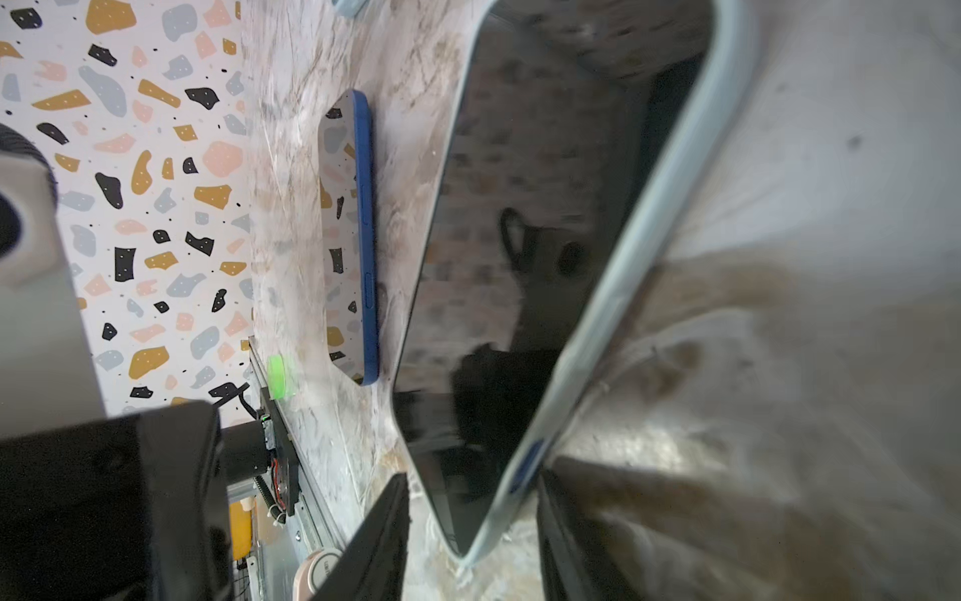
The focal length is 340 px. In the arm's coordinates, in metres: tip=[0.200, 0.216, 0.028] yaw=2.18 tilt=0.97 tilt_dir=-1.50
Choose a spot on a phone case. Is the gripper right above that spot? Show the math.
Phone case: pixel (345, 123)
Going straight down, the gripper lands at: (490, 483)
Offset right in the image ≈ -0.108 m
Offset up in the image ≈ 0.132 m
Image right, in the arm's axes = (cos(yaw), sin(yaw)) = (cos(2.18), sin(2.18)) = (-0.572, 0.820)
Image up, in the arm's axes = (-sin(yaw), cos(yaw)) = (-0.820, -0.572)
Move = offset right × image right + offset up × image up = -0.108 × (-0.572, 0.820) + 0.132 × (-0.820, -0.572) = (-0.046, -0.164) m
New position = tip + move = (0.200, 0.216) + (-0.046, -0.164) = (0.154, 0.052) m
Length of the move = √((-0.046)² + (-0.164)²) = 0.170 m
Lined up (within 0.02 m)? 0.170 ≥ 0.02, so no
